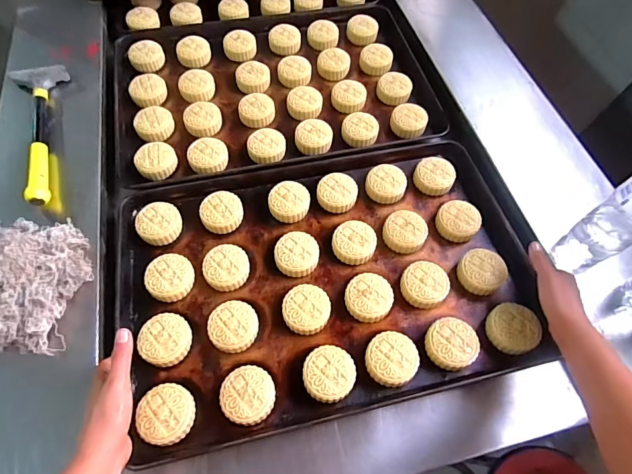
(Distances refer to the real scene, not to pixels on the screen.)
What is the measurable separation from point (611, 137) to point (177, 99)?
3.960 ft

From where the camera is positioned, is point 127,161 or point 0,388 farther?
point 127,161

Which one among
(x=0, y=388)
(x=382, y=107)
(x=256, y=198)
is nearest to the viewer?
(x=0, y=388)

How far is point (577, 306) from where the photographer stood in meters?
0.473

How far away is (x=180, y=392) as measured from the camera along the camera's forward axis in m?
0.473

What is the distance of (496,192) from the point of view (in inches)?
25.11

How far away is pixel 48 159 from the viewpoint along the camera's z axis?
0.630 metres

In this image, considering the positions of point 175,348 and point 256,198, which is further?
point 256,198

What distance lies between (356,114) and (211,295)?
0.419m

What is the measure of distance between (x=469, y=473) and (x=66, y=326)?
891mm

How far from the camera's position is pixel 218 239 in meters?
0.616

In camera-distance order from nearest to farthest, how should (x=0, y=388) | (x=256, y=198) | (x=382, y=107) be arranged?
(x=0, y=388), (x=256, y=198), (x=382, y=107)

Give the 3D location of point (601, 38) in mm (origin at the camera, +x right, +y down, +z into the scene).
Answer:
(857, -597, 1158)

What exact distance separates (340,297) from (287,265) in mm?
92

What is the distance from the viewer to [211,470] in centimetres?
47.9

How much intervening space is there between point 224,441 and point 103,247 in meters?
0.336

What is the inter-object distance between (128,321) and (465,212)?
0.533 m

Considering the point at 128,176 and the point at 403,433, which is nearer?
the point at 403,433

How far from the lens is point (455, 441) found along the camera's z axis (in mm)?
504

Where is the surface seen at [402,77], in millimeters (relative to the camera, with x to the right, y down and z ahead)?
(171, -317, 761)

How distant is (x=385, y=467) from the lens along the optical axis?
0.486 meters

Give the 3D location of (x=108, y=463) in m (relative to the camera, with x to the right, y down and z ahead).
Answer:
(-0.200, 0.219, 0.366)

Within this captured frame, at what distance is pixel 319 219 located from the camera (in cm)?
63.9
